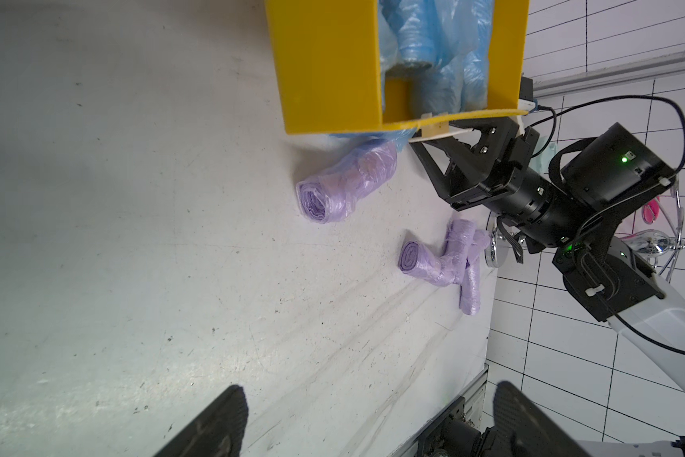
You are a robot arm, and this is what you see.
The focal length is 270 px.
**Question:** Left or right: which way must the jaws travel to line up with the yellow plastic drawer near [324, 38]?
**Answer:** left

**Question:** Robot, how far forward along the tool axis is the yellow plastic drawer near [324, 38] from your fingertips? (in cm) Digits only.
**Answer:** 5.1

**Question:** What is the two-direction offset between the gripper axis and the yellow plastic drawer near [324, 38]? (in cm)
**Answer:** left by 1.3, up by 10.4

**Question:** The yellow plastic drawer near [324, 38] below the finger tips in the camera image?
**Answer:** no

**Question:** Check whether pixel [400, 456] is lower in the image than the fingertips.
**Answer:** yes

